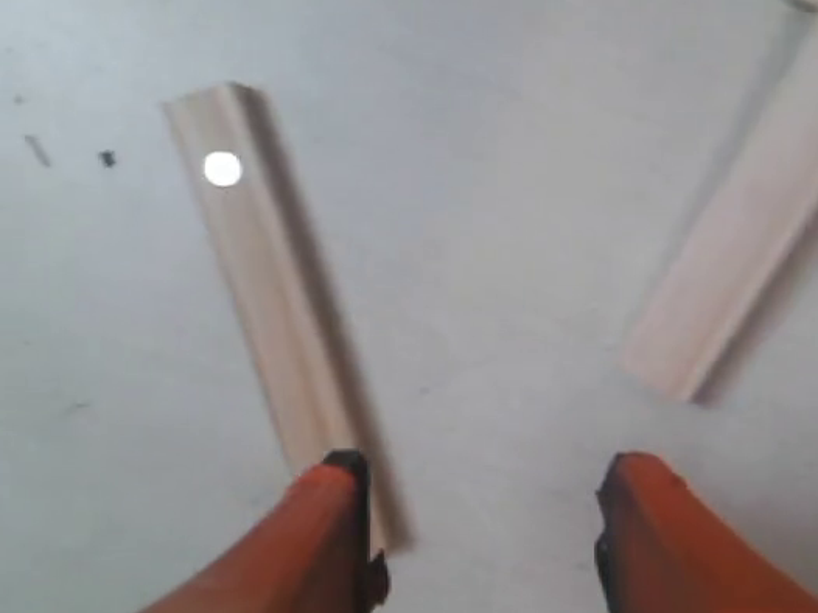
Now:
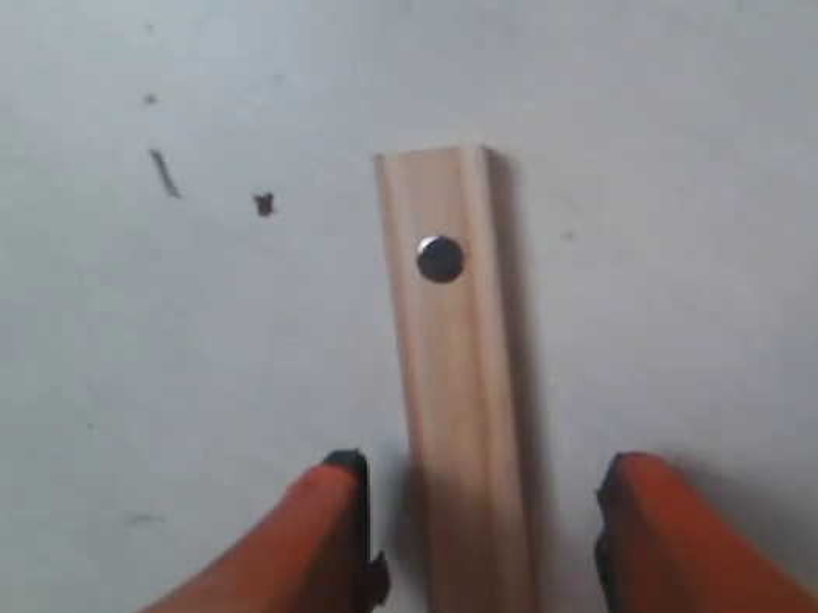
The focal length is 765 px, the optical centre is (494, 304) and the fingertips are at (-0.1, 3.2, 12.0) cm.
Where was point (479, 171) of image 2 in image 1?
[233, 103]
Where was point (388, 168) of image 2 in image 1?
[174, 113]
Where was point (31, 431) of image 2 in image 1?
out of view
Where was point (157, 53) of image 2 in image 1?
[19, 67]
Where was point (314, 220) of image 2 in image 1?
[142, 163]
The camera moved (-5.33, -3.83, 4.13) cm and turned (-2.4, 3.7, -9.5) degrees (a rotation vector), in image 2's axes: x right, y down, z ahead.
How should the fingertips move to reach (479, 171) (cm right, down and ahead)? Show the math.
Same point in image 1: (233, 103)
Lens distortion: small
Corrected for the turn = (233, 103) rotated by (2.4, -3.7, 9.5) degrees = (214, 17)
Disparity in x = 214 - 479 = -265 px
Pixels from centre = 214 - 494 = -280 px
Depth = (focal length * move right - pixels from centre * move ahead) / disparity = (765 * (-5.33) - (-280) * 4.13) / (-265) = (-4077.45 - (-1156.4)) / (-265) = -2921.05 / (-265) = 11.0 cm
Right of the camera = (x - centre x) * depth / focal length = (479 - 494) * 11.0 / 765 = -0.2 cm
Down from the camera = (y - centre y) * depth / focal length = (171 - 304) * 11.0 / 765 = -1.9 cm
Offset = (right, down, depth) - fingertips = (-0.2, -1.9, 11.0) - (-0.1, 3.2, 12.0) = (-0.1, -5.1, -1.0) cm
Between the fingers? no
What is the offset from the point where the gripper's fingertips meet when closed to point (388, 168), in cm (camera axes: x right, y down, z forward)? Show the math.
Same point in image 1: (174, 113)
Lens distortion: small
Corrected for the turn = (174, 113) rotated by (2.4, -3.7, 9.5) degrees = (150, 16)
Disparity in x = 150 - 388 = -238 px
Pixels from centre = 150 - 494 = -344 px
Depth = (focal length * move right - pixels from centre * move ahead) / disparity = (765 * (-5.33) - (-344) * 4.13) / (-238) = (-4077.45 - (-1420.72)) / (-238) = -2656.73 / (-238) = 11.2 cm
Right of the camera = (x - centre x) * depth / focal length = (388 - 494) * 11.2 / 765 = -1.6 cm
Down from the camera = (y - centre y) * depth / focal length = (168 - 304) * 11.2 / 765 = -2.0 cm
Offset = (right, down, depth) - fingertips = (-1.6, -2.0, 11.2) - (-0.1, 3.2, 12.0) = (-1.5, -5.2, -0.8) cm
Between the fingers? no
